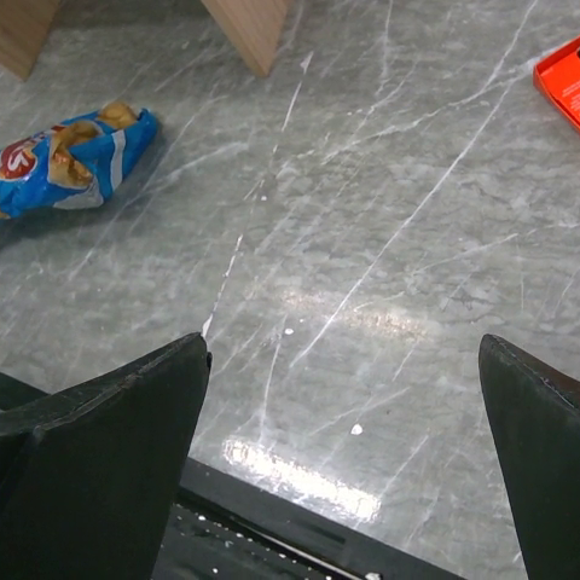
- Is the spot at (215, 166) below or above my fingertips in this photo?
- Above.
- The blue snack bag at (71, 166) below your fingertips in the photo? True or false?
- False.
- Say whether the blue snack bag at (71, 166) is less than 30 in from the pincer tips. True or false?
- True.
